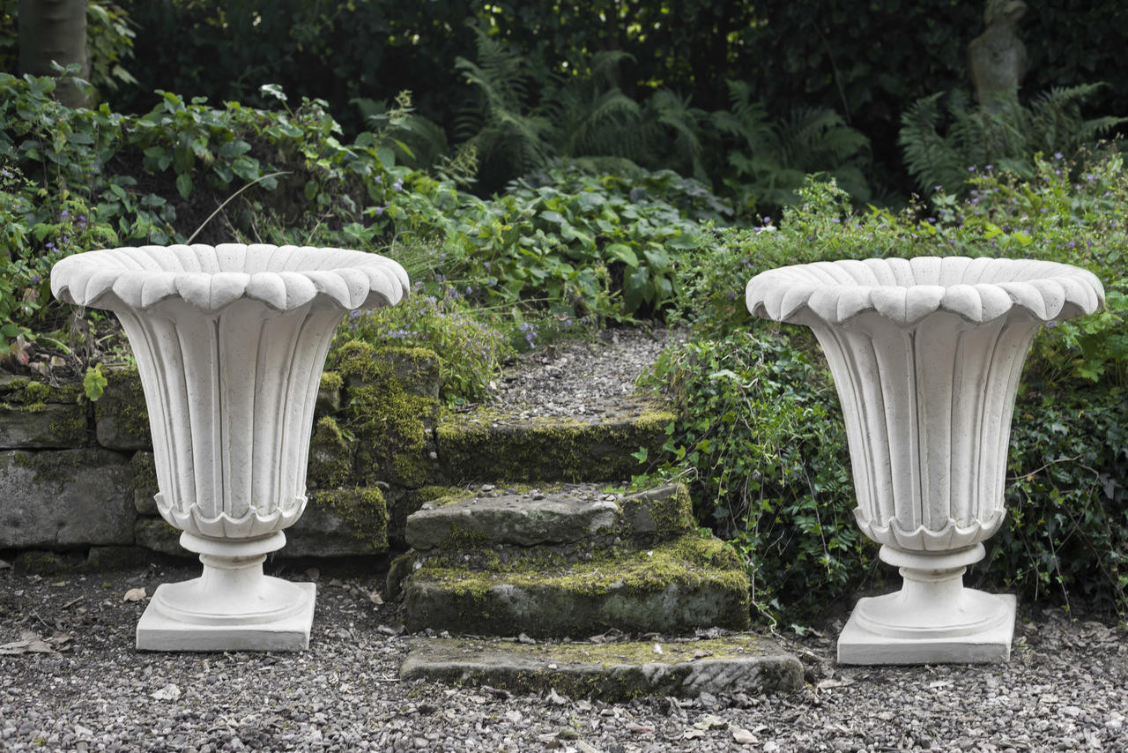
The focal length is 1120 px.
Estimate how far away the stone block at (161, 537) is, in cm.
388.5
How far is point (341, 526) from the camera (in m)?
3.807
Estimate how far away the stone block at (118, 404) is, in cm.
385.5
